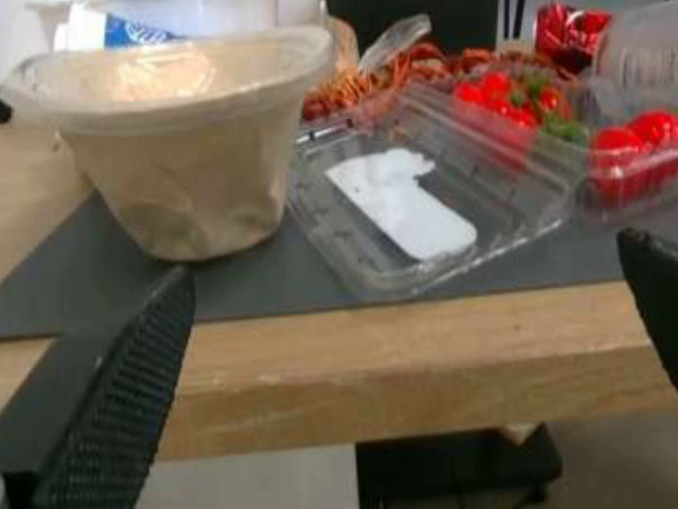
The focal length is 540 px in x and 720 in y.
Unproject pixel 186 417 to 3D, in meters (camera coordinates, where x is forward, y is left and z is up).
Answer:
(0.183, 0.050, -0.040)

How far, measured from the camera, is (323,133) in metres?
0.371

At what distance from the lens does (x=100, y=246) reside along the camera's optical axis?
0.282 metres

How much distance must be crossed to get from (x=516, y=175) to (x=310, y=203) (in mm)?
105

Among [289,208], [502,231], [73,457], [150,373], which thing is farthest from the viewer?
[289,208]

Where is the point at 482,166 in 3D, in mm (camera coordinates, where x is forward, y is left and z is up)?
(280, -76, 34)

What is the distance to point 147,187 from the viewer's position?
8.19 inches

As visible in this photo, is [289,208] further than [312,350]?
Yes

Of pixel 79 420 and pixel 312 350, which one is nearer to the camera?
pixel 79 420

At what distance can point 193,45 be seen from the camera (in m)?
0.360

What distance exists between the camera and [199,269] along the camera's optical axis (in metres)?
0.247

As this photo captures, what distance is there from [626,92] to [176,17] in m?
0.322

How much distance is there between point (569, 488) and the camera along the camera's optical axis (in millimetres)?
1165

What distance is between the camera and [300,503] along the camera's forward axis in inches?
40.96

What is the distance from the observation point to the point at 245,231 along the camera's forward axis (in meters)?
0.249

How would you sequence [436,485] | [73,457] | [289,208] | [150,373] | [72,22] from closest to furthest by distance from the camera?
1. [73,457]
2. [150,373]
3. [289,208]
4. [72,22]
5. [436,485]

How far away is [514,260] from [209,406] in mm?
129

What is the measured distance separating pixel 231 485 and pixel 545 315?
36.20 inches

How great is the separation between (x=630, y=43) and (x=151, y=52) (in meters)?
0.311

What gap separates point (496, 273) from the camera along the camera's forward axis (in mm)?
219

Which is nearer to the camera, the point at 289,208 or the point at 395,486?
the point at 289,208

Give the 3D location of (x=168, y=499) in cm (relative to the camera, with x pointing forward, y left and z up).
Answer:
(102.3, 31.0, -33.8)
